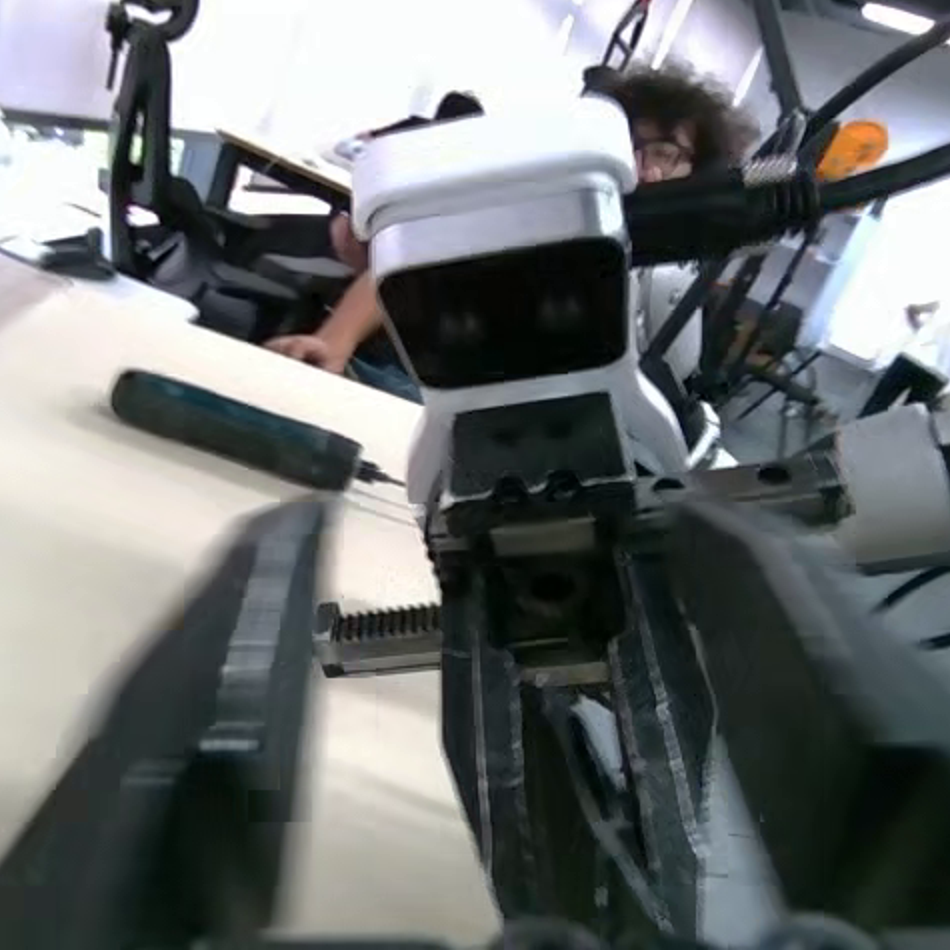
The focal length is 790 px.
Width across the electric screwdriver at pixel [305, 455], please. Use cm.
3.8 centimeters
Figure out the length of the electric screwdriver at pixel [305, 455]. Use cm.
19.3 centimeters
